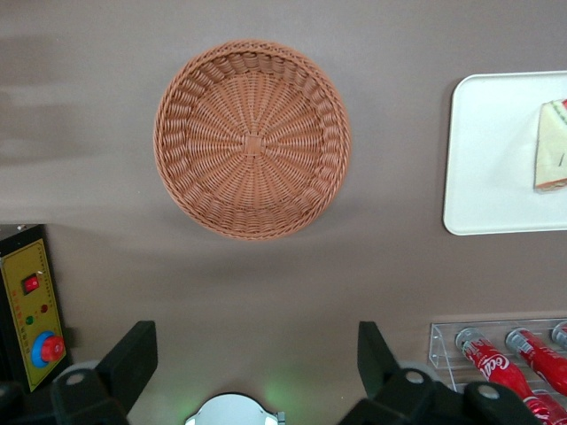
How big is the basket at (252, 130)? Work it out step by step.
True size ≈ 29.0 cm
Edge pixels: (252, 40), (252, 239)
Apparent size = 239 - 40 = 199 px
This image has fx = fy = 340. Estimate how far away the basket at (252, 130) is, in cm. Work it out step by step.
Depth = focal length · true size / apparent size = 340 · 29.0 / 199 = 49.5 cm
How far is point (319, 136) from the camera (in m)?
0.551
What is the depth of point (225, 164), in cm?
56.1
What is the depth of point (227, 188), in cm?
57.1
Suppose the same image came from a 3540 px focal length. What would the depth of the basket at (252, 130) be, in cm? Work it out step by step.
Depth = focal length · true size / apparent size = 3540 · 29.0 / 199 = 515.9 cm
